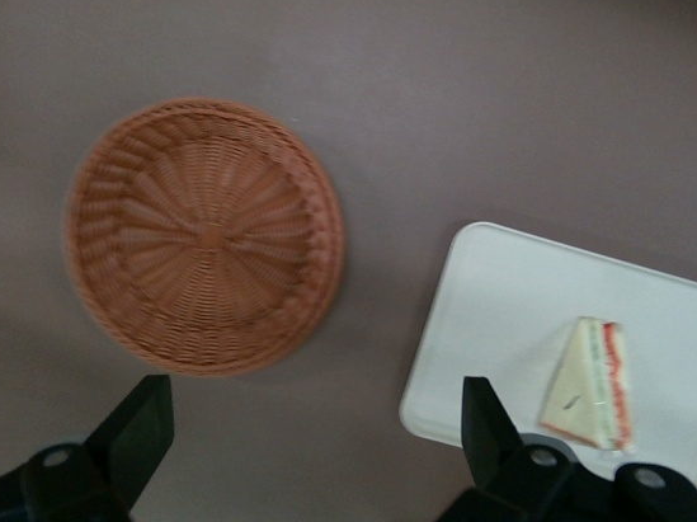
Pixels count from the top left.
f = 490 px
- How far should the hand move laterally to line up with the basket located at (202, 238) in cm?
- 15.9 cm to the left
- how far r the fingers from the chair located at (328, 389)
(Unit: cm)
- Not visible
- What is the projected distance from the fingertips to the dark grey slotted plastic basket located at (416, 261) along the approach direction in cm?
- No dark grey slotted plastic basket in this image
